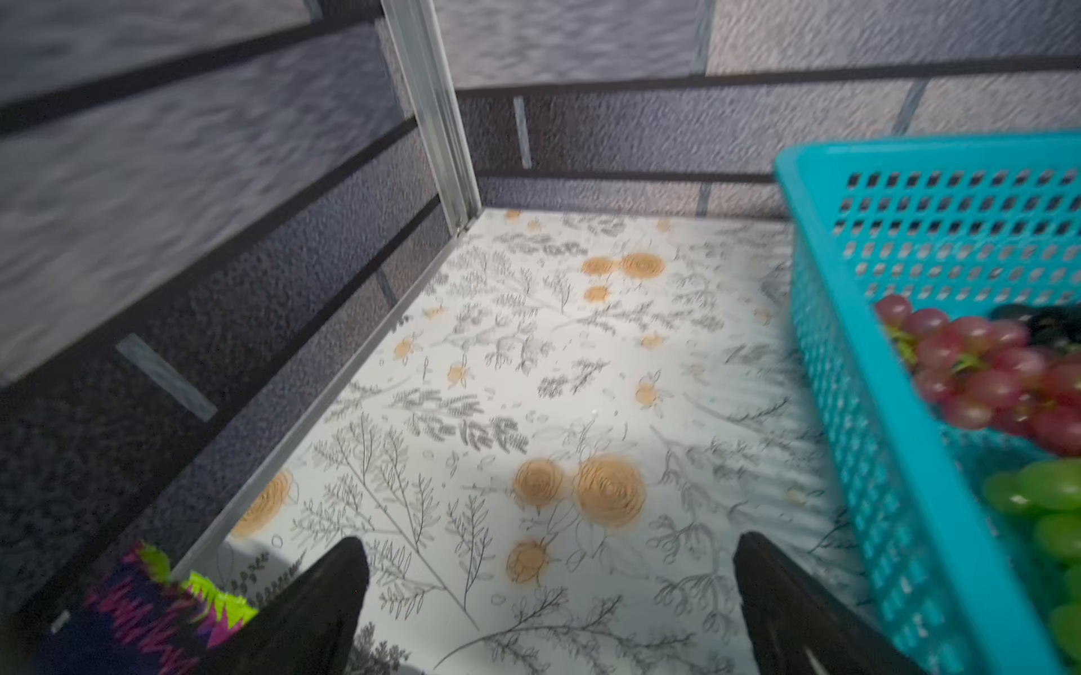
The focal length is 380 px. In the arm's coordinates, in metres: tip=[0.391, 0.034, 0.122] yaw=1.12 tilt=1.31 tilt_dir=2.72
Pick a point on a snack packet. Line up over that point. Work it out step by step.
Snack packet: pixel (152, 607)
Going straight down, the gripper lands at: (572, 650)
Offset right in the image ≈ -0.183 m
Offset up in the image ≈ 0.013 m
Image right, in the arm's axes = (cos(yaw), sin(yaw)) = (cos(1.12), sin(1.12)) = (0.436, 0.900)
Image up, in the arm's axes = (-sin(yaw), cos(yaw)) = (-0.900, 0.436)
Move = offset right * image right + offset up * image up = -0.183 * (0.436, 0.900) + 0.013 * (-0.900, 0.436) = (-0.091, -0.159) m
Target = tip + move = (0.391, 0.034) + (-0.091, -0.159) = (0.300, -0.125) m
Distance to move = sqrt((-0.091)^2 + (-0.159)^2) = 0.183 m
Lined up before moving (within 0.02 m)? 0.183 >= 0.02, so no
